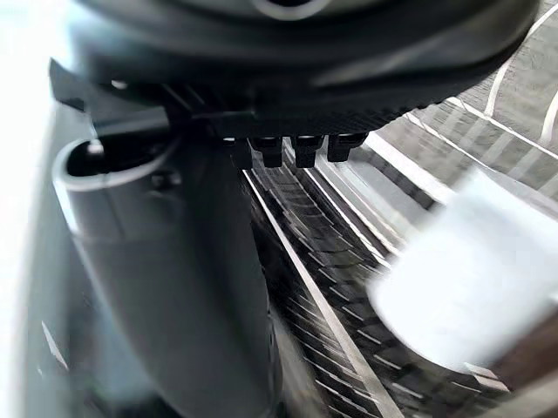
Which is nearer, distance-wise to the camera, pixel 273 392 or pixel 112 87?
pixel 112 87

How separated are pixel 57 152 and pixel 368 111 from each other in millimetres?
313

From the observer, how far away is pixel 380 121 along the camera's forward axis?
0.064 metres

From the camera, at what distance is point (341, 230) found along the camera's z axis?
0.356 m

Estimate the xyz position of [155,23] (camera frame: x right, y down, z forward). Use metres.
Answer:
(-0.019, -0.028, 0.039)

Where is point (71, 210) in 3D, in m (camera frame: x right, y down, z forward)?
(-0.034, 0.000, 0.042)

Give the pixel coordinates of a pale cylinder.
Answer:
[467, 279]

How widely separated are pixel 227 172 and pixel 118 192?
0.94 inches

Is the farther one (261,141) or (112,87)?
(261,141)

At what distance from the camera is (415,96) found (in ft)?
0.170

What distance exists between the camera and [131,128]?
46 mm

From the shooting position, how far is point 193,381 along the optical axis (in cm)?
6.0

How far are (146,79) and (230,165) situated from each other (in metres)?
0.024

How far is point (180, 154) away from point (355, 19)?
0.036m

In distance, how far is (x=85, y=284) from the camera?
183mm

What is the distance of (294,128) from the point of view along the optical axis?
0.210ft

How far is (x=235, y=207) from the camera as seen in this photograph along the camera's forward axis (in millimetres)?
62

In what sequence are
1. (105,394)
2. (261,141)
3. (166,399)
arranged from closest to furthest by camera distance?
1. (166,399)
2. (261,141)
3. (105,394)
